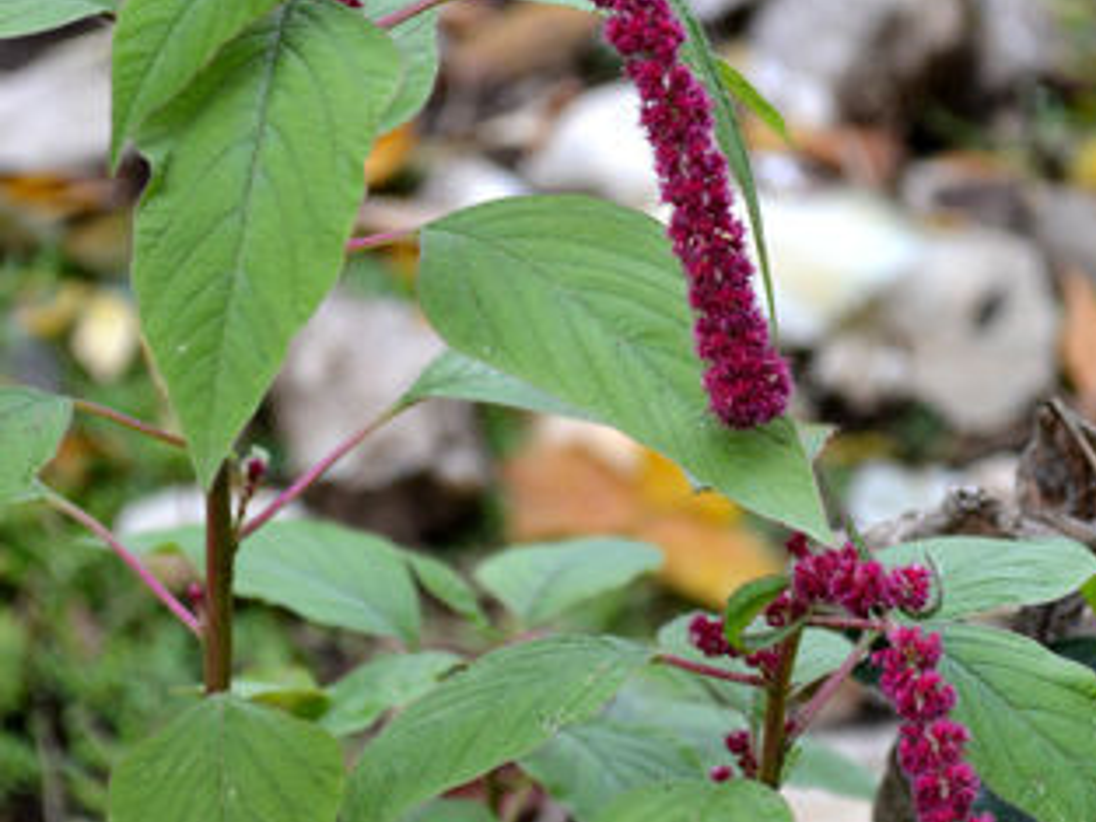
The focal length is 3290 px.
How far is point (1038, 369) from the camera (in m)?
1.582
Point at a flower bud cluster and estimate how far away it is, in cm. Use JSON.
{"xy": [919, 750], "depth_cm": 65.1}
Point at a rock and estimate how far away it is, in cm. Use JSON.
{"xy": [863, 8], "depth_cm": 180.1}
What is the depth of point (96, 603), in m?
1.321
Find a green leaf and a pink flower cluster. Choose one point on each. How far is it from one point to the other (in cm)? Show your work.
Green leaf: pixel (253, 208), depth ~ 67.0 cm
Pink flower cluster: pixel (632, 36), depth ~ 65.1 cm
Gap across the image ~ 8.3 cm
Depth gap = 67.0 - 65.1 = 1.9 cm
Distance = sqrt(gap across the image**2 + depth gap**2) = sqrt(8.3**2 + 1.9**2) = 8.5 cm
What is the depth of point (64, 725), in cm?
125.7
